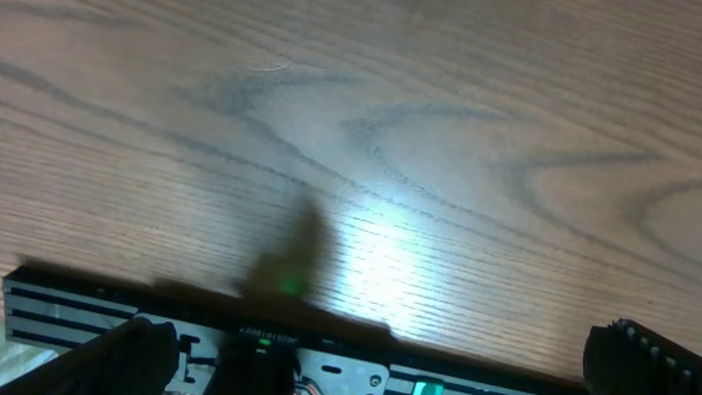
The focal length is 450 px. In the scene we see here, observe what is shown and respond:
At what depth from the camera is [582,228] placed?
32.1 centimetres

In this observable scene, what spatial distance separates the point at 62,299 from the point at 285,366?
0.179 meters

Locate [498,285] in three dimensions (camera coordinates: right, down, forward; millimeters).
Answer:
(115, 68, 345)

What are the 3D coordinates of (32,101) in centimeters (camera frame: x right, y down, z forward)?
(-22.0, -6.7, 32.3)

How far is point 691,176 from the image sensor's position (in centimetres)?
30.0

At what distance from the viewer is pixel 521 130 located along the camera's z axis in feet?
0.984

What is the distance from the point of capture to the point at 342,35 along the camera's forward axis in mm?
289

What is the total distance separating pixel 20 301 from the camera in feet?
1.193

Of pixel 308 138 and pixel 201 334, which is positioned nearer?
pixel 308 138

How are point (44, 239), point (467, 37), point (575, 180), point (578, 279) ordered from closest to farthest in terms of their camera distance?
point (467, 37) < point (575, 180) < point (578, 279) < point (44, 239)

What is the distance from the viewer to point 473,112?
0.299 meters

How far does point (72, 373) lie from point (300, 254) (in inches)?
10.88

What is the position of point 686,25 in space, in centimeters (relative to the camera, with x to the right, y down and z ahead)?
(21.4, -11.0, 26.7)

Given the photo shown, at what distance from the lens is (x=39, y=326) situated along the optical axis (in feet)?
1.215

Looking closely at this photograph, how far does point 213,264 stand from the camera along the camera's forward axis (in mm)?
359

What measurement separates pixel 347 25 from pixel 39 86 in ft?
0.709

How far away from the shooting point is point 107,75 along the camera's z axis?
1.023 ft

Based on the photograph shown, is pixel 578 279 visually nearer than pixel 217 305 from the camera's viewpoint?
Yes

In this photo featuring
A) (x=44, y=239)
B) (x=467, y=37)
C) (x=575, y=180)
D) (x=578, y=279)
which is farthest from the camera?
(x=44, y=239)

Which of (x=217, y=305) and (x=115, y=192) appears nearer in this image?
(x=115, y=192)

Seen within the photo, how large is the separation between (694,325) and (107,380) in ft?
1.375

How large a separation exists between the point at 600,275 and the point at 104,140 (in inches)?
14.99

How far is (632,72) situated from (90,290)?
42.5 centimetres
